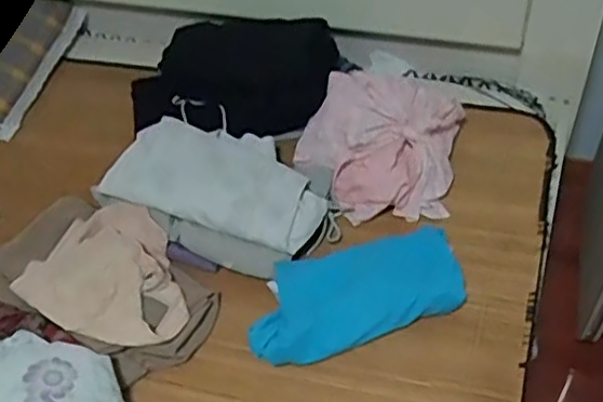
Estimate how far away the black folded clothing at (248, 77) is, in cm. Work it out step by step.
Edge pixels: (132, 83), (328, 82)
Physical span ≈ 35.5 cm
Span in the image = √((328 - 132)² + (83 - 82)²) = 196 px
Focal length ≈ 680 px
Distance = focal length · physical span / span in the image = 680 · 35.5 / 196 = 123.2 cm
